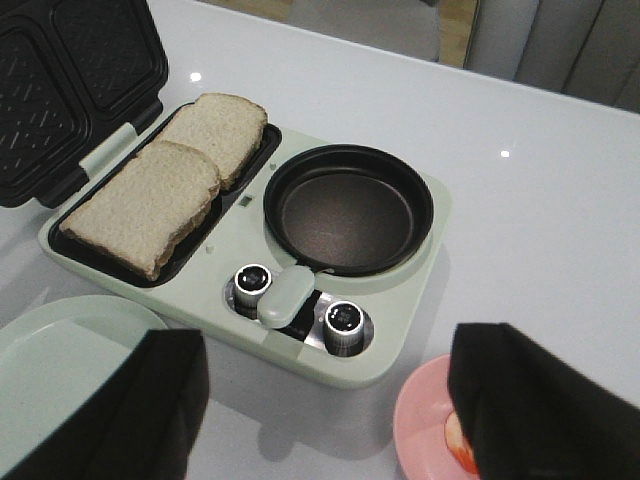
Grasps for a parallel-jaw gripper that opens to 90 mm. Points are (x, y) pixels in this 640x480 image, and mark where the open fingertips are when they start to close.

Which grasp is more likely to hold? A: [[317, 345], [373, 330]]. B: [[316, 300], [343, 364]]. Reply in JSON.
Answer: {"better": "A", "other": "blocked"}

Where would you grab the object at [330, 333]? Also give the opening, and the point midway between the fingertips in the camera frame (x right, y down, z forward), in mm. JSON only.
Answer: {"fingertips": [[335, 298], [351, 358]], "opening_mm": 56, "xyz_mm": [22, 81, 404]}

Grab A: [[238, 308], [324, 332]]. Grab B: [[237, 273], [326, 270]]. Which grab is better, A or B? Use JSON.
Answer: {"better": "A", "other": "slips"}

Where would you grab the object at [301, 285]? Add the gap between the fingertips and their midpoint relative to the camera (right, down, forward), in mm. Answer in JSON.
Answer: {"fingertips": [[254, 297], [321, 321]], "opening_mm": 60, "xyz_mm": [-25, 67, 405]}

